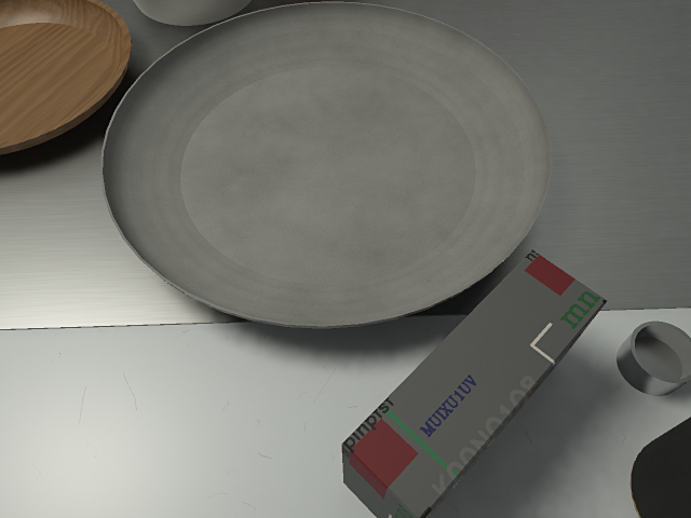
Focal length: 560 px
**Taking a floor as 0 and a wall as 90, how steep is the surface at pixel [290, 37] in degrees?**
31

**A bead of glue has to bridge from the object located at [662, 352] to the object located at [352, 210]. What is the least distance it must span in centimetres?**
6.4

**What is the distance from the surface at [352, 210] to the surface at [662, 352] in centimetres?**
16.9

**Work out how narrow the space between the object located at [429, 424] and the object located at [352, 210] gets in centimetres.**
1.3

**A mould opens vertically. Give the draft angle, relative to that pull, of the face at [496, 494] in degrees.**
90

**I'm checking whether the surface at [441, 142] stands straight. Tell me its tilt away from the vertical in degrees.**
90

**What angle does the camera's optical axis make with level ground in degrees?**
56

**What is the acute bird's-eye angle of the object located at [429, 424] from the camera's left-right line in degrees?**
45

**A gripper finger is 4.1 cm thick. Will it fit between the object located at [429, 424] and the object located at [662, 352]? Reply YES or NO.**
NO

